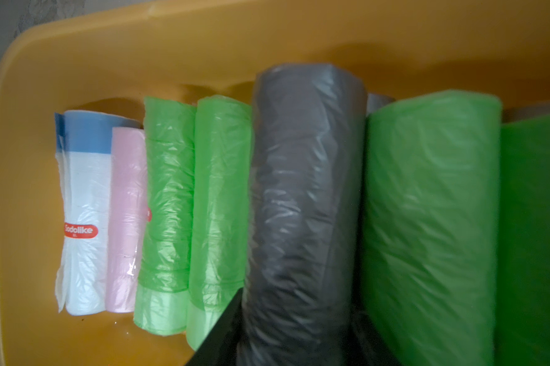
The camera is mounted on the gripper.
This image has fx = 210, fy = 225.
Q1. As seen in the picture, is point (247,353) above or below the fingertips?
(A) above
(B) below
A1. (B) below

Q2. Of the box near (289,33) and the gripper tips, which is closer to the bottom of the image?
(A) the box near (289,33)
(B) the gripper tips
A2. (B) the gripper tips

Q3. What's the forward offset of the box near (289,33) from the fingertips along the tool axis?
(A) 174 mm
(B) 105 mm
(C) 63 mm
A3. (C) 63 mm

